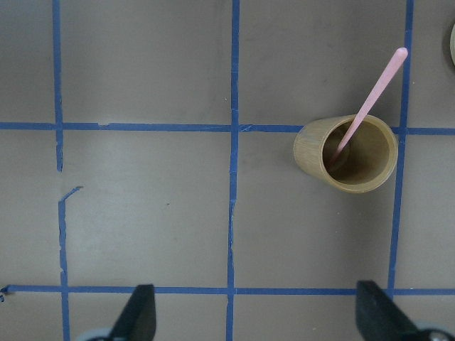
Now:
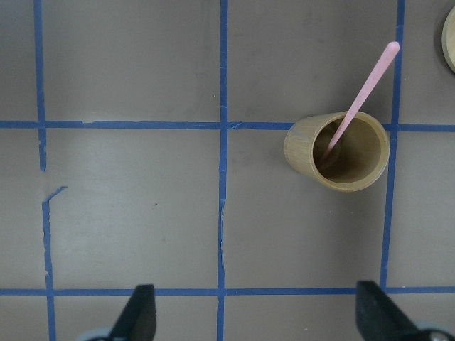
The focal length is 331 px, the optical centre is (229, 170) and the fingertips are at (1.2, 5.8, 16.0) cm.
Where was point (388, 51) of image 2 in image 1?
[396, 57]
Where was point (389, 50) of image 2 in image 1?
[397, 56]
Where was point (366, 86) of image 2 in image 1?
[375, 90]
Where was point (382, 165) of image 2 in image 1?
[391, 168]
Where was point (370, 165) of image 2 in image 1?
[378, 167]
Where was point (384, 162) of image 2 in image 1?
[392, 164]
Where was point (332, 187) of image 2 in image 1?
[341, 188]
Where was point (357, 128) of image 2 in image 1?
[366, 131]
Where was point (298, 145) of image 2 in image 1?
[307, 148]
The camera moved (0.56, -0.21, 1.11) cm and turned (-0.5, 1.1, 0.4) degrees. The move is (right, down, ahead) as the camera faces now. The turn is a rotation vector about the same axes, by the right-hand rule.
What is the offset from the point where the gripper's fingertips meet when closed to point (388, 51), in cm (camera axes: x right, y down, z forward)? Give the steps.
In image 1: (396, 57)
Lens distortion: small
Corrected for the turn = (396, 57) rotated by (0.5, -1.1, -0.4) degrees = (388, 54)
Disparity in y = 54 - 51 = 3 px, too small to triangulate
Depth ≈ 24.3 cm
Right of the camera = (x - centre x) * depth / focal length = (388 - 229) * 24.3 / 331 = 11.7 cm
Down from the camera = (y - centre y) * depth / focal length = (51 - 170) * 24.3 / 331 = -8.7 cm
Offset = (right, down, depth) - fingertips = (11.7, -8.7, 24.3) - (1.2, 5.8, 16.0) = (10.5, -14.5, 8.3) cm
Between the fingers? no
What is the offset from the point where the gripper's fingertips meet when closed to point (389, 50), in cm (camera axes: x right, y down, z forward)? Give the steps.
In image 1: (397, 56)
Lens distortion: small
Corrected for the turn = (397, 56) rotated by (0.5, -1.1, -0.4) degrees = (389, 53)
Disparity in y = 53 - 50 = 3 px, too small to triangulate
Depth ≈ 24.2 cm
Right of the camera = (x - centre x) * depth / focal length = (389 - 229) * 24.2 / 331 = 11.7 cm
Down from the camera = (y - centre y) * depth / focal length = (50 - 170) * 24.2 / 331 = -8.8 cm
Offset = (right, down, depth) - fingertips = (11.7, -8.8, 24.2) - (1.2, 5.8, 16.0) = (10.5, -14.6, 8.2) cm
Between the fingers? no
